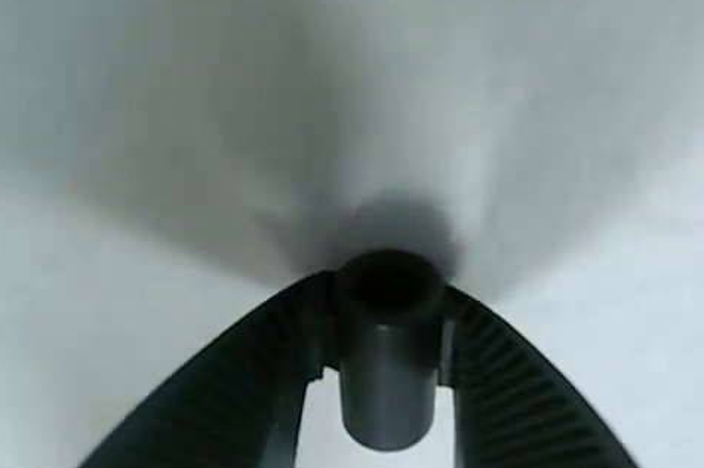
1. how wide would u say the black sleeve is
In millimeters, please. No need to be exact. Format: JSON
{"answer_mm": 18}
